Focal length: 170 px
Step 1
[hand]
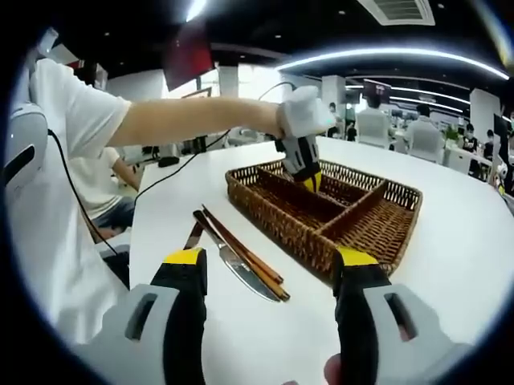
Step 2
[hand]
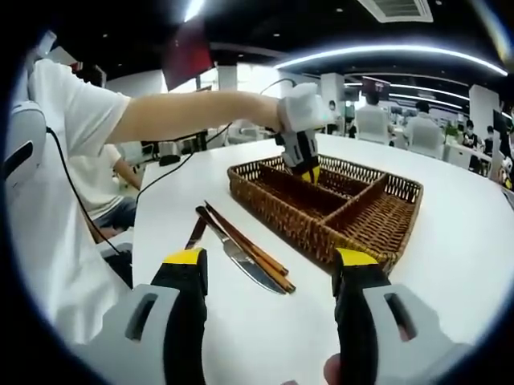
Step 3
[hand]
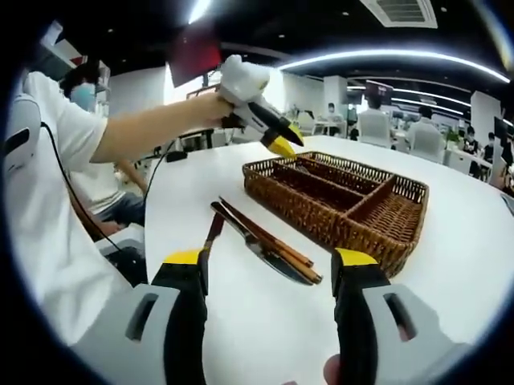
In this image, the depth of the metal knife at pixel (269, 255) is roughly 0.20 m.
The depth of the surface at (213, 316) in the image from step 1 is 0.12 m.
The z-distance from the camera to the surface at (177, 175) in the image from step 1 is 0.52 m.
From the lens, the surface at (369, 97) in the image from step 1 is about 2.38 m away.
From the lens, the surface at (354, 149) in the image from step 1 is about 0.84 m away.
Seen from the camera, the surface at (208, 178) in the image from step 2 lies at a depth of 0.46 m.
